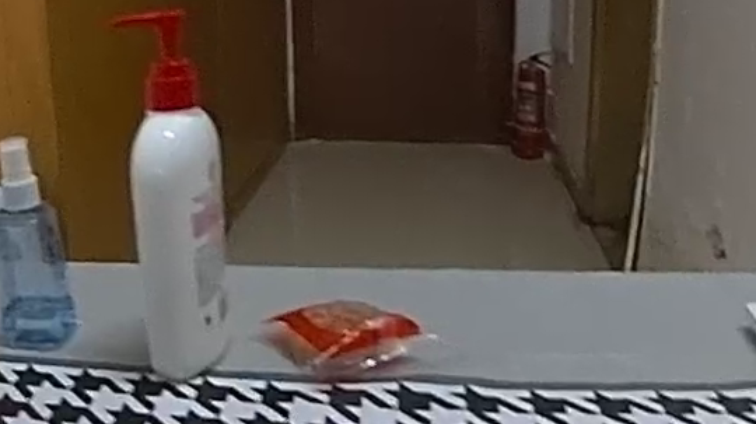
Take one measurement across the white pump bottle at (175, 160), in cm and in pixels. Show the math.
True size ~ 19.8 cm
Edges: (166, 10), (188, 376)
Size in pixels = sqrt((188 - 166)**2 + (376 - 10)**2) = 367 px
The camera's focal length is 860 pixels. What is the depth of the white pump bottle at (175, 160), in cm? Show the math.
Distance = focal length * true size / size in pixels = 860 * 19.8 / 367 = 46.4 cm
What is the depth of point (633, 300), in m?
0.538
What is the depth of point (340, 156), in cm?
378.2
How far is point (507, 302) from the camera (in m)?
0.547
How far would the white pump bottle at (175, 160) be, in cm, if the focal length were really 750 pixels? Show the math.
Distance = focal length * true size / size in pixels = 750 * 19.8 / 367 = 40.5 cm
